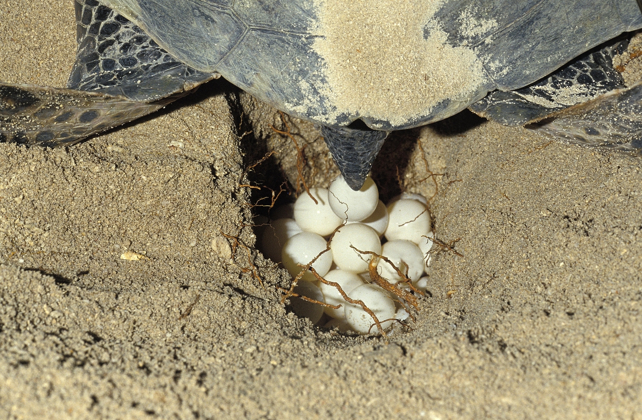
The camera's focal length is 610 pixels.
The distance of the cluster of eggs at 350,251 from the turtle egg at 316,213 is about 5.2 centimeters.
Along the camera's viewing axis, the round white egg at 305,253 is 53.1 centimeters out.
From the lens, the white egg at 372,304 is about 50.5 centimeters away.
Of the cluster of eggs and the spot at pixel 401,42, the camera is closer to the spot at pixel 401,42.
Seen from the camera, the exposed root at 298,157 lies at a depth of 56.2 centimeters.
